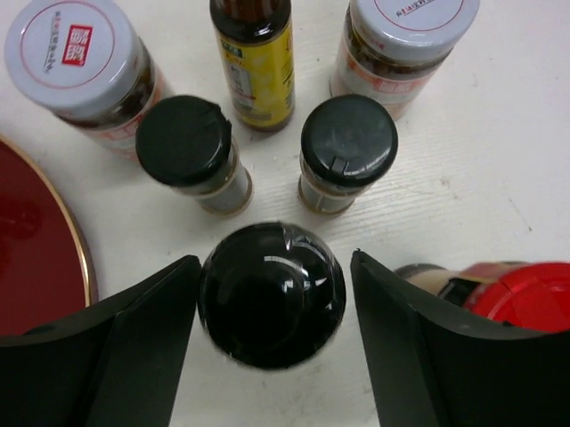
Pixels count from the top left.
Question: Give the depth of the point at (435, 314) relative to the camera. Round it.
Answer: Close to 8 centimetres.

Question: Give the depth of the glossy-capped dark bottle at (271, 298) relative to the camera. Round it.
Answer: Close to 11 centimetres.

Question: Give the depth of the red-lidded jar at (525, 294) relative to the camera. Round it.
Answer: Close to 11 centimetres.

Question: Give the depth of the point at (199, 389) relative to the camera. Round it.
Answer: Close to 23 centimetres.

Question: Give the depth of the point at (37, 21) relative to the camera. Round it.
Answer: Close to 16 centimetres.

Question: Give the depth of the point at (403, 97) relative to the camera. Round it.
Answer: Close to 21 centimetres.

